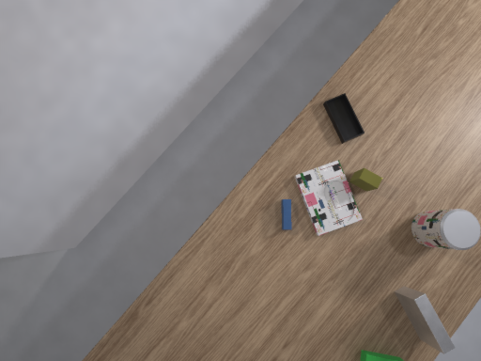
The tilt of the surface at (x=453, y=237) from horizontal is 1 deg.
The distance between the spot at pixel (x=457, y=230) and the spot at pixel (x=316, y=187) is 0.262 m.
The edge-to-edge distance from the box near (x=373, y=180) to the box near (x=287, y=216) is 0.135 m.
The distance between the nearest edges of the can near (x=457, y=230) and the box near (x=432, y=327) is 0.093 m.
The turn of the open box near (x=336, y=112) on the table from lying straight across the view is 66 deg.
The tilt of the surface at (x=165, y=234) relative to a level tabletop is 0 deg.
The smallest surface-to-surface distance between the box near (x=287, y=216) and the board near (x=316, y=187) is 0.028 m.
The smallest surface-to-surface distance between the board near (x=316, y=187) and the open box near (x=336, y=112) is 0.040 m.
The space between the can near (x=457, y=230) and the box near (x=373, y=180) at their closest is 0.112 m.
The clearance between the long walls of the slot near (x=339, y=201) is 0.049 m.
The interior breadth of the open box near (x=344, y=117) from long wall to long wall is 0.043 m.
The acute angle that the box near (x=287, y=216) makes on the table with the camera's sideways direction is 90 deg.
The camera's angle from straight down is 8 deg.
